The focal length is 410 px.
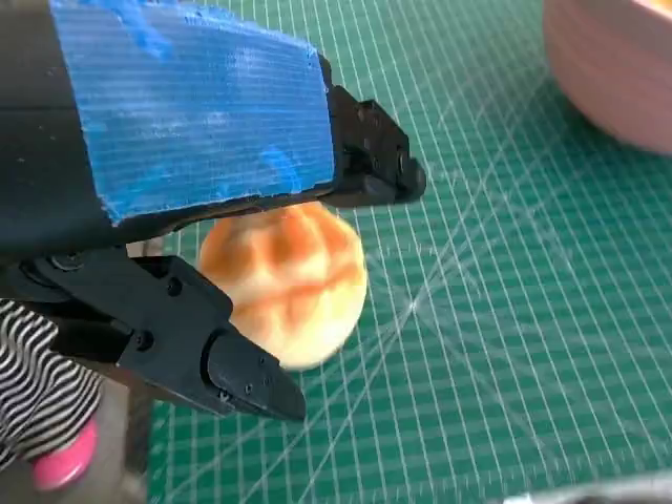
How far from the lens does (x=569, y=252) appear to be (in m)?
0.22

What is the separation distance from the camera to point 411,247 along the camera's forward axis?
21.8 centimetres

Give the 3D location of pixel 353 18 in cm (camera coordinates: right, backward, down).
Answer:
(1.4, -31.5, -18.2)

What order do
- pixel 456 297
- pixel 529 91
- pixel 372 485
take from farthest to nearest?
1. pixel 529 91
2. pixel 456 297
3. pixel 372 485

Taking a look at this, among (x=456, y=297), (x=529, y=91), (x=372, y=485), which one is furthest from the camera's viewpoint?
(x=529, y=91)

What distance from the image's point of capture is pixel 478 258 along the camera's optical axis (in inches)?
8.46

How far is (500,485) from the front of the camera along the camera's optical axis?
0.17 meters

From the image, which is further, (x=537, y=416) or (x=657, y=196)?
(x=657, y=196)

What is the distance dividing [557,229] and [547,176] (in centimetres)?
3.7

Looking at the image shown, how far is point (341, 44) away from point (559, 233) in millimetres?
199

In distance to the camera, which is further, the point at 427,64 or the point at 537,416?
the point at 427,64

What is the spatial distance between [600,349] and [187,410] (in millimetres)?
191

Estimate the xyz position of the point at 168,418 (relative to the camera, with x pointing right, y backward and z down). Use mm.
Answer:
(-72, -176, 71)

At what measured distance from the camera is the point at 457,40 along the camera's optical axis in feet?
0.99

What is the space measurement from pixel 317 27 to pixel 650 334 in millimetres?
289

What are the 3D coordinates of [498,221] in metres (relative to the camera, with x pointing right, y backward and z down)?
(0.090, -0.226, -0.019)

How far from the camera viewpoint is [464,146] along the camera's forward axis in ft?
0.83

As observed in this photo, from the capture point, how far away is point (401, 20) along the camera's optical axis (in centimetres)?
31.4

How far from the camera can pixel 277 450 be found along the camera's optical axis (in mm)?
171

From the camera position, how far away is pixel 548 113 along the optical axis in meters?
0.27

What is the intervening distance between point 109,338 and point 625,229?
0.826ft

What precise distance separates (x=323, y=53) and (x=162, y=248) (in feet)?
0.60

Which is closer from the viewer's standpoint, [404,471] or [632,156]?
[404,471]
